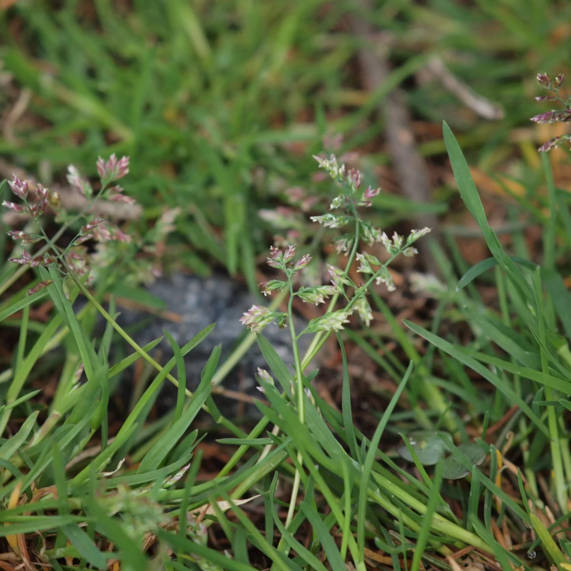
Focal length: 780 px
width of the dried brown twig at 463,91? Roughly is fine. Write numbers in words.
Six millimetres.
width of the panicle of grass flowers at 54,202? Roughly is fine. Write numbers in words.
Thirty-six millimetres.
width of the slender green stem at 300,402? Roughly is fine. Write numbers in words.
One millimetre.
